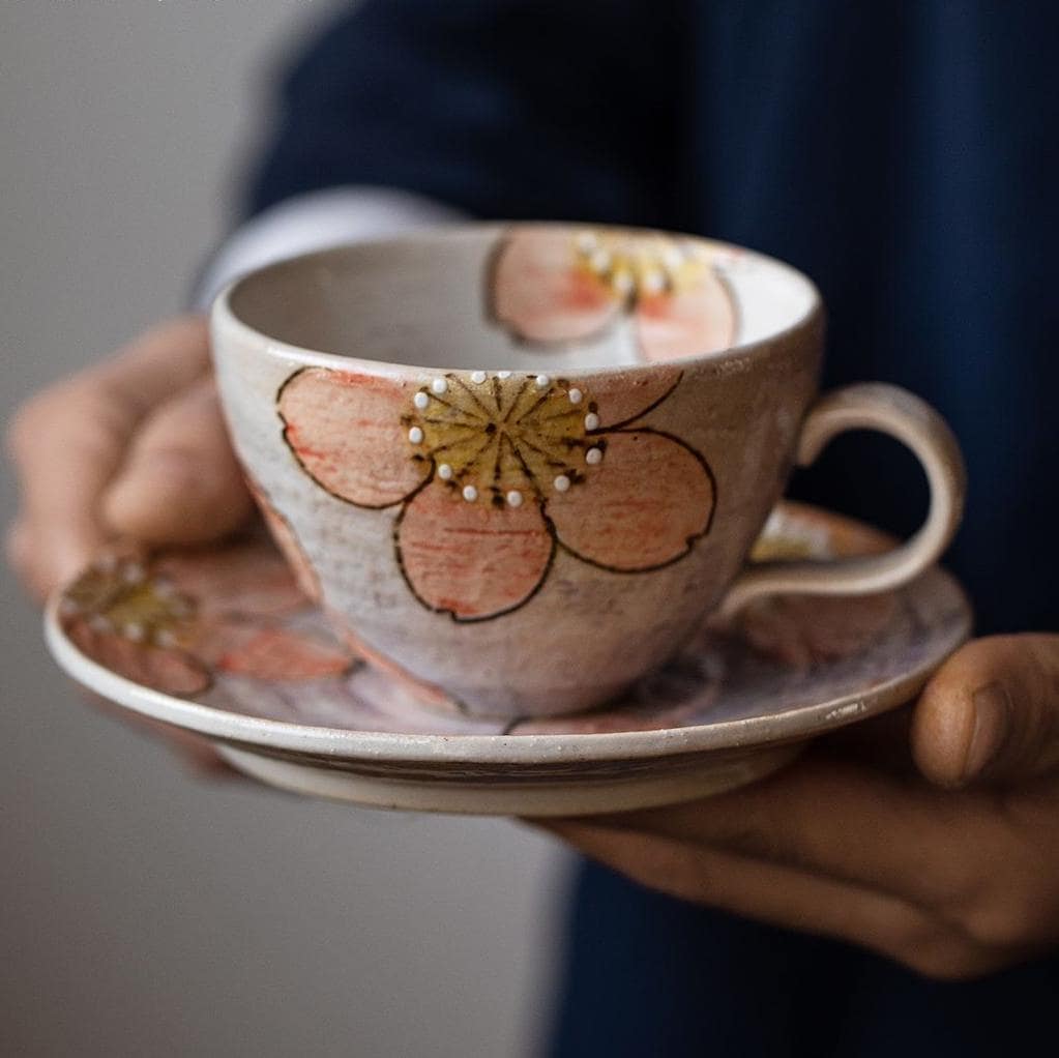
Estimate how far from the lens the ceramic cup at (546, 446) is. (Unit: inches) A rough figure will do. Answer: approx. 12 in
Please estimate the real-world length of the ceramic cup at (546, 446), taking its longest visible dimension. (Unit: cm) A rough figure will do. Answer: approx. 11 cm
